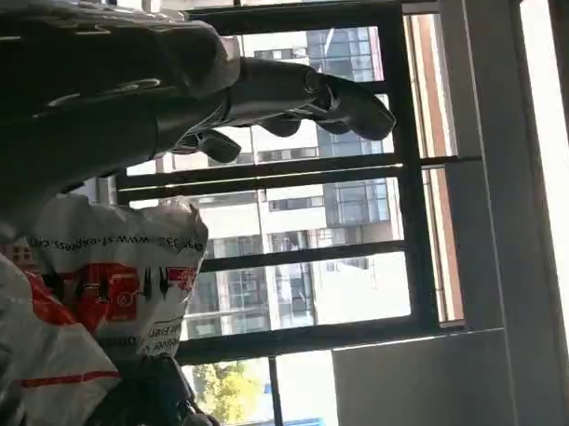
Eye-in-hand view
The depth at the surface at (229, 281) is 1.8m.
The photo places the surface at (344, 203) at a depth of 1.8m.
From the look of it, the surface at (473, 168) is 1.8m from the camera.
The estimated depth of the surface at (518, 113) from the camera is 1.8m.
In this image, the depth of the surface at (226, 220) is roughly 1.8m.
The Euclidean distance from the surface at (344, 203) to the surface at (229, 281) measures 0.6m.
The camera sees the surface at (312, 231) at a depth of 1.8m.
